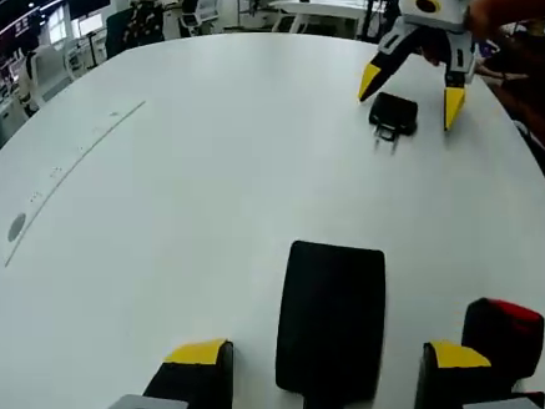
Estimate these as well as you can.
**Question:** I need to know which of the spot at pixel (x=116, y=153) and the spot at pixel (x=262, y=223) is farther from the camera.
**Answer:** It's the spot at pixel (x=116, y=153).

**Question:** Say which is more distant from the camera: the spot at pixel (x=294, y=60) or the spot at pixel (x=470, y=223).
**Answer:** It would be the spot at pixel (x=294, y=60).

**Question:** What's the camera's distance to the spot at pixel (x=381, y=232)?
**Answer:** Estimated at 16.6 cm.

